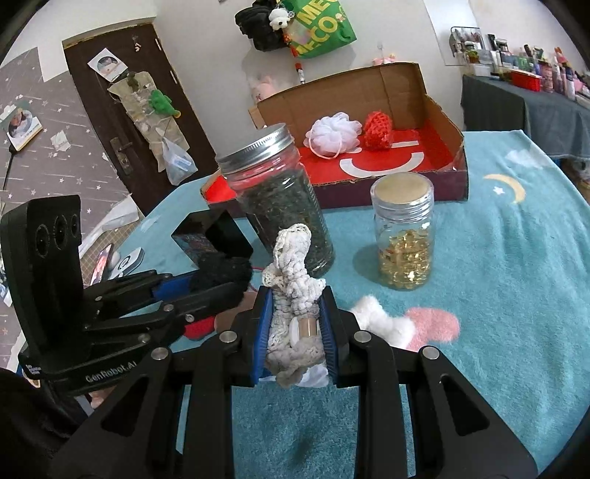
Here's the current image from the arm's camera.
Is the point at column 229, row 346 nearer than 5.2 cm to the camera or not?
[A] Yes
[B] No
[B]
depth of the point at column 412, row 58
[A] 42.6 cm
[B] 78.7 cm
[B]
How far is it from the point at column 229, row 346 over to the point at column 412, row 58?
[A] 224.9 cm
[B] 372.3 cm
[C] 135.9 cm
[C]
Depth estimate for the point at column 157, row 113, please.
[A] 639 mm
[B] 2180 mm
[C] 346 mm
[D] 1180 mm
[D]
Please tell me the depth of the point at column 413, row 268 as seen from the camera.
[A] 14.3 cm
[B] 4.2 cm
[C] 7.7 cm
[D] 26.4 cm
[A]
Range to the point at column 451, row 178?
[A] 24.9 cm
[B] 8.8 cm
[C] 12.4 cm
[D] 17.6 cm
[D]
